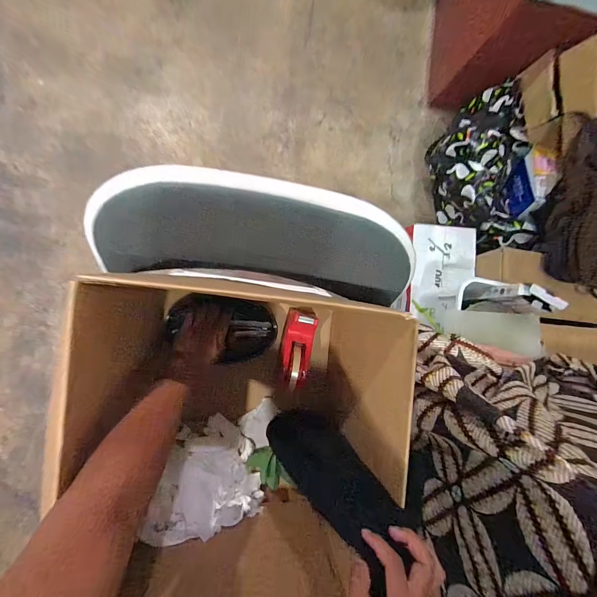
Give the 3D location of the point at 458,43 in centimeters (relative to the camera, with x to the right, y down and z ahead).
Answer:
(57.8, -92.0, 114.0)

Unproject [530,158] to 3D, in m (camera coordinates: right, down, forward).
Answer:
(0.728, -0.439, 0.993)

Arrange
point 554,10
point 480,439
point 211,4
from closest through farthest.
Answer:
point 480,439
point 554,10
point 211,4

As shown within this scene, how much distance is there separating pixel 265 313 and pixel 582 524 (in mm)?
552

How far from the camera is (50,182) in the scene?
1.012 metres

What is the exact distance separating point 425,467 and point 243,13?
61.45 inches

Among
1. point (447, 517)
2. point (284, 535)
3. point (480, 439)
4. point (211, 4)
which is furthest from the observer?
point (211, 4)

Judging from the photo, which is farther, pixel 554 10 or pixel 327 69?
pixel 327 69

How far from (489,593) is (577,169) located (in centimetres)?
96.0

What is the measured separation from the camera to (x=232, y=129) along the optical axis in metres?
1.148

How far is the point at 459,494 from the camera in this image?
0.527 metres

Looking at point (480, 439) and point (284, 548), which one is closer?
point (480, 439)

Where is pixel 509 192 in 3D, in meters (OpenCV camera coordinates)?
(0.704, -0.353, 1.053)

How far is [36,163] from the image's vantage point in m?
1.047

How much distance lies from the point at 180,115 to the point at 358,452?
120.9 cm

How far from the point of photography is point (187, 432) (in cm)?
65.5

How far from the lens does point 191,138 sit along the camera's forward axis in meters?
1.134

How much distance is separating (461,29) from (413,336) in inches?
52.66

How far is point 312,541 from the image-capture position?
60.1cm

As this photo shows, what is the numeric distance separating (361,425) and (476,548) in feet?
0.801

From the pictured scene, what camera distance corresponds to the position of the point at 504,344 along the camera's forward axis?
2.440 ft

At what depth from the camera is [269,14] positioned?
46.92 inches

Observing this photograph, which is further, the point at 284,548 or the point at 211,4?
the point at 211,4
